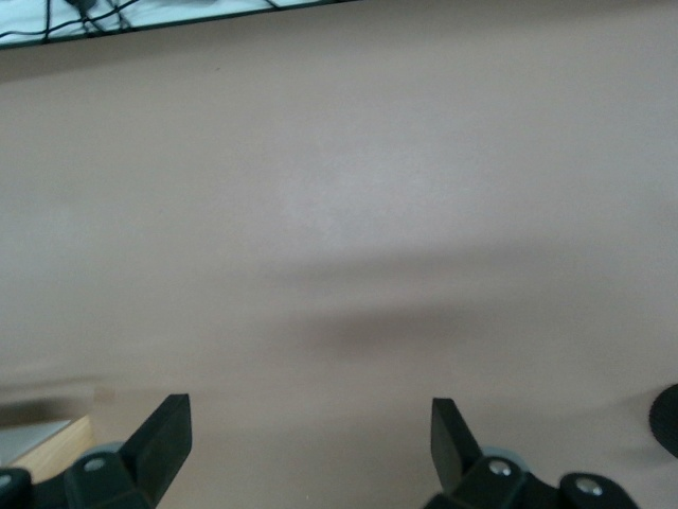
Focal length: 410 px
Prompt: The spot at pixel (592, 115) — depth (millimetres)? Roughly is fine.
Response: 472 mm.

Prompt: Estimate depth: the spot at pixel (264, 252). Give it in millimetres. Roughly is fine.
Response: 516 mm.

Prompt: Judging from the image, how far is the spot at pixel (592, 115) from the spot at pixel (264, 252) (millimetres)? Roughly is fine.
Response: 423 mm.

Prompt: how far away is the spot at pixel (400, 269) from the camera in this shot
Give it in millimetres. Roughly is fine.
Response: 504 mm.

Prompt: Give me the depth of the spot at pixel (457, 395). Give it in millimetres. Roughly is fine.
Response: 512 mm.

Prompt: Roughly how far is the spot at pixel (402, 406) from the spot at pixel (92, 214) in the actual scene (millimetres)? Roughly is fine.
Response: 469 mm.

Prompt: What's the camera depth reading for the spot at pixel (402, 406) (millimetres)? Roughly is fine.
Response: 519 mm.

